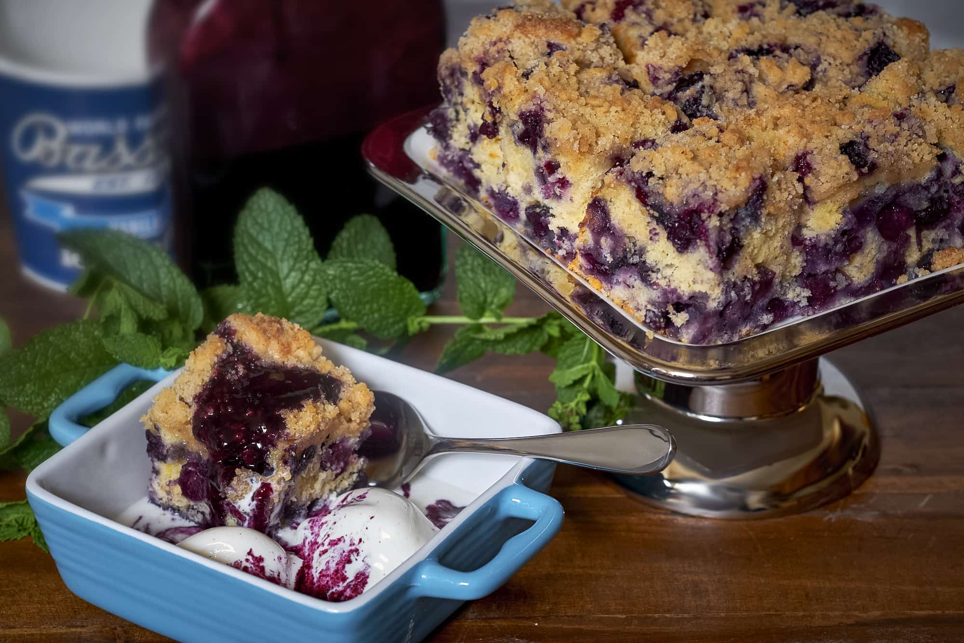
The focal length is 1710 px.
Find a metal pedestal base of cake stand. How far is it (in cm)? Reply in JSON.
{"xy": [756, 444], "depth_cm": 70.1}
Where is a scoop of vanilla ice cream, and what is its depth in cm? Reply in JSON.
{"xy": [357, 541], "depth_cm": 59.1}
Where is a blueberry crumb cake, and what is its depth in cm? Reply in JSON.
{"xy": [255, 428], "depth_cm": 60.3}
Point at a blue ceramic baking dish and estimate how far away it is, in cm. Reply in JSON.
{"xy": [262, 603], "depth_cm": 55.6}
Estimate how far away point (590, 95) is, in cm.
65.5
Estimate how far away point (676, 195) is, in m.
0.60
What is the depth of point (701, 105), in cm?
67.1
